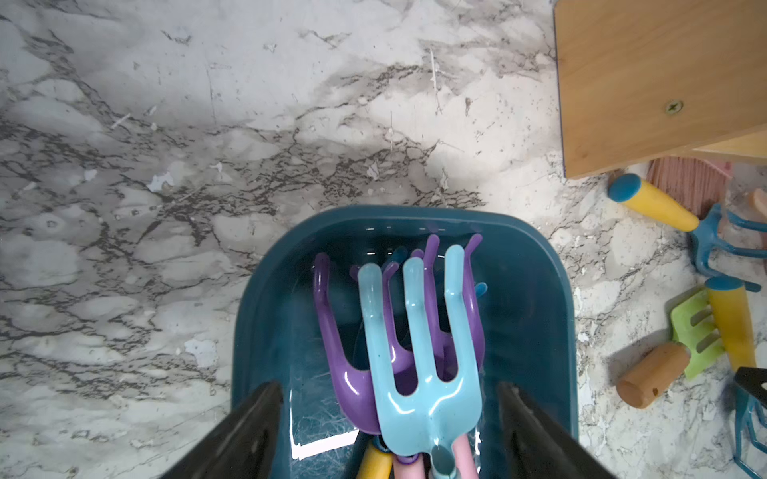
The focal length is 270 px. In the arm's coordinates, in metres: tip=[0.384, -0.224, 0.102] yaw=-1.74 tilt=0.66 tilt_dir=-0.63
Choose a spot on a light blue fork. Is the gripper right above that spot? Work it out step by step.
Light blue fork: pixel (424, 420)
Going straight down, the gripper lands at: (371, 375)
Offset right in the picture ~ 0.024 m
Offset up in the picture ~ -0.019 m
Picture right, in the arm's axes = (cos(yaw), sin(yaw)) = (cos(-1.74), sin(-1.74)) = (-0.168, -0.986)
Picture up, in the arm's axes = (-sin(yaw), cos(yaw)) = (0.986, -0.168)
Move = offset right * picture right + offset up * picture up = 0.024 * (-0.168, -0.986) + (-0.019) * (0.986, -0.168) = (-0.023, -0.020) m
New position = tip + move = (0.384, -0.224) + (-0.023, -0.020) = (0.361, -0.244) m
Length of the move = sqrt((-0.023)**2 + (-0.020)**2) = 0.030 m
Lined up (within 0.02 m)? 0.030 >= 0.02, so no
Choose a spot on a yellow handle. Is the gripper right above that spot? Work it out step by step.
Yellow handle: pixel (632, 192)
Going straight down, the gripper lands at: (371, 375)
Offset right in the picture ~ 0.242 m
Offset up in the picture ~ 0.107 m
Picture right, in the arm's axes = (cos(yaw), sin(yaw)) = (cos(-1.74), sin(-1.74)) = (-0.168, -0.986)
Picture up, in the arm's axes = (-sin(yaw), cos(yaw)) = (0.986, -0.168)
Move = offset right * picture right + offset up * picture up = 0.242 * (-0.168, -0.986) + 0.107 * (0.986, -0.168) = (0.065, -0.257) m
New position = tip + move = (0.384, -0.224) + (0.065, -0.257) = (0.449, -0.481) m
Length of the move = sqrt(0.065**2 + (-0.257)**2) = 0.265 m
Lined up (within 0.02 m)? 0.265 >= 0.02, so no
